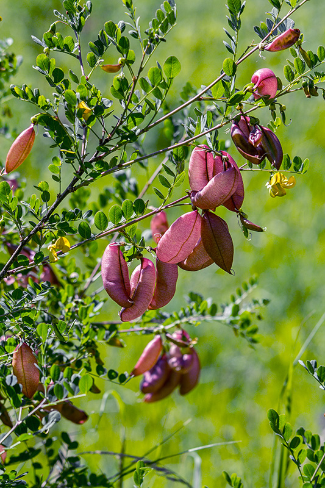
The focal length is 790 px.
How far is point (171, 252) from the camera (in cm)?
61.3
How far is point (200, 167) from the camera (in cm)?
61.8
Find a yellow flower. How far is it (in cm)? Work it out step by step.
Position in the image: (280, 184)
Edges: (269, 190), (294, 177)
Size in the image = √((294 − 269)² + (190 − 177)²) = 28 px
Real size ≈ 2.2 cm
Depth = focal length × real size / size in the image = 790 × 2.2 / 28 = 62.1 cm
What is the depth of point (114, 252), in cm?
63.4
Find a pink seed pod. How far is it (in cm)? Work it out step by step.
Position in the image: (116, 276)
Edges: (109, 244), (124, 307)
Size in the image = √((124 − 109)² + (307 − 244)²) = 65 px
Real size ≈ 5.2 cm
Depth = focal length × real size / size in the image = 790 × 5.2 / 65 = 63.2 cm
